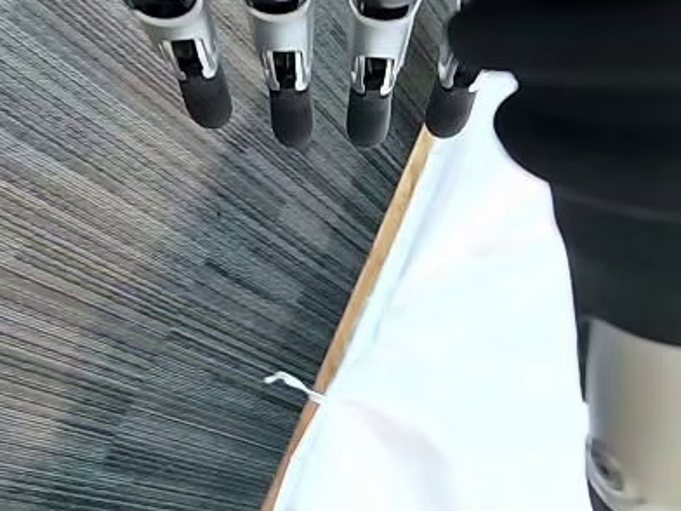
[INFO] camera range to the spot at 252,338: 78cm
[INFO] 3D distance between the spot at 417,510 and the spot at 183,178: 50cm
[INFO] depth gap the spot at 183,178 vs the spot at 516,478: 38cm
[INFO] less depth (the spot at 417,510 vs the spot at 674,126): The spot at 674,126
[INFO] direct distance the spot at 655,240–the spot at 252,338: 74cm
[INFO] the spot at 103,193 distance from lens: 63cm
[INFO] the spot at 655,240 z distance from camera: 7cm
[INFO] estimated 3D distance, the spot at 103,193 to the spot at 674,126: 65cm
